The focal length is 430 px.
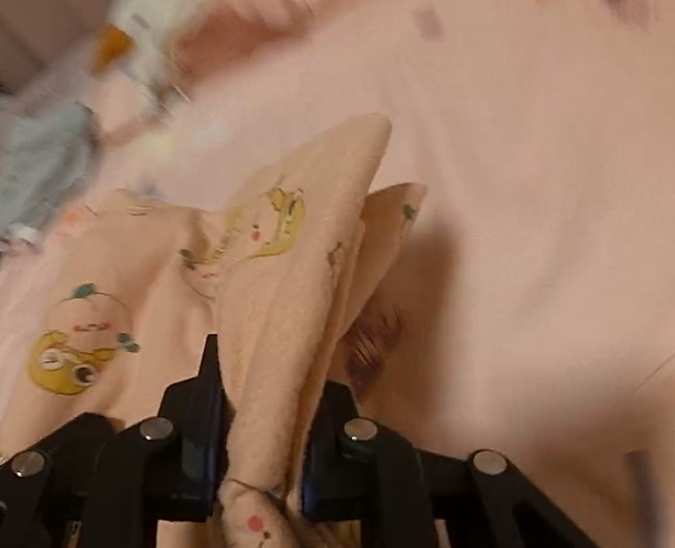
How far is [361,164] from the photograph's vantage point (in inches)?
4.79

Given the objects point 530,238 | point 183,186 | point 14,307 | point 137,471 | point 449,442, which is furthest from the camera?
point 14,307

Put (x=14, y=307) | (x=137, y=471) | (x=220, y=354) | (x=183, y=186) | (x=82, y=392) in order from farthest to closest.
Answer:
(x=14, y=307)
(x=183, y=186)
(x=82, y=392)
(x=220, y=354)
(x=137, y=471)

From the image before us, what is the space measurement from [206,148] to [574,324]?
0.370 meters

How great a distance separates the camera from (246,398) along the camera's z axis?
9.0 centimetres

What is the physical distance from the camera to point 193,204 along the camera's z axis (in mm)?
353

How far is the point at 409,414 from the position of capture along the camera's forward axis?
0.172 meters

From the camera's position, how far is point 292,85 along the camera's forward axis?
0.386 m

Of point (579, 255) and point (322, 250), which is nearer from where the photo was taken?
point (322, 250)

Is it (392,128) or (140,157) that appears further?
(140,157)

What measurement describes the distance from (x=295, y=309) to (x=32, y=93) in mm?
1359

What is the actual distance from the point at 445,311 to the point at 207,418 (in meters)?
0.133

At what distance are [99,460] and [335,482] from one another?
0.045 meters

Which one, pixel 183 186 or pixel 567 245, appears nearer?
pixel 567 245

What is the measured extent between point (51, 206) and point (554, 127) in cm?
67.7

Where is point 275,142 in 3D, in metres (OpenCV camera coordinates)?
(-0.051, -0.111, 0.343)

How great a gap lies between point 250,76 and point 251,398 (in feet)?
1.477

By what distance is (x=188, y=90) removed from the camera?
52.7cm

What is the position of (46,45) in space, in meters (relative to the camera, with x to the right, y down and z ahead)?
(-1.056, -0.859, 1.130)

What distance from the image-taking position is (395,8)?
37.6 centimetres

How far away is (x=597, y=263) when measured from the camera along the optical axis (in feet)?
0.542

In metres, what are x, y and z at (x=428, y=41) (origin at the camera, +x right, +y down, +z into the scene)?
(0.085, -0.194, 0.318)

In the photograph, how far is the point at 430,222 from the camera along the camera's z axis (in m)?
0.223
